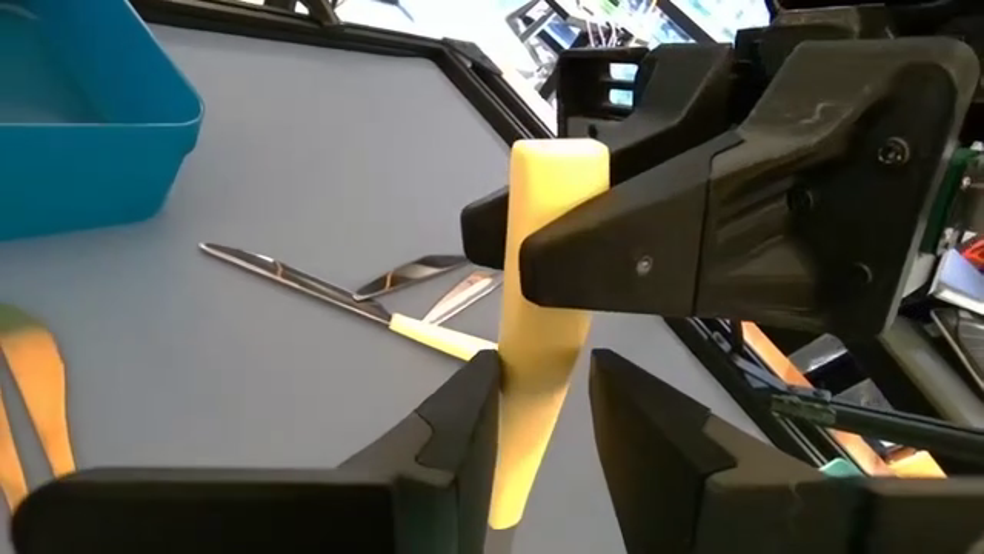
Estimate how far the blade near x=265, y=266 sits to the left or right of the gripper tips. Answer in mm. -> It's 140 mm to the left.
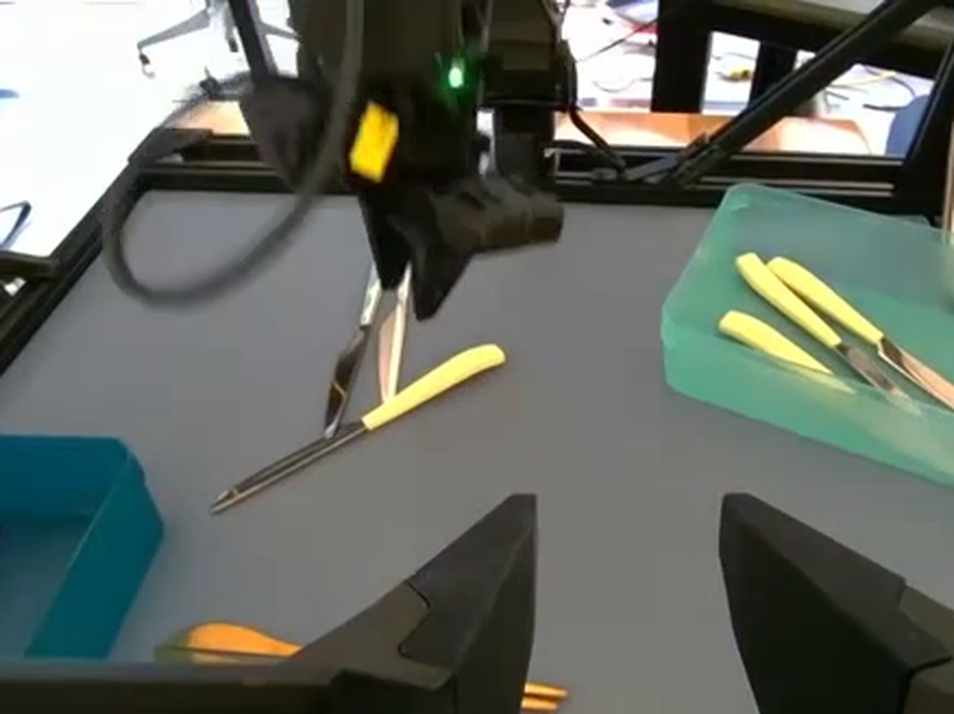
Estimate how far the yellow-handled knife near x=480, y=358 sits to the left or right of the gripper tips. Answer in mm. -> It's 70 mm to the left.
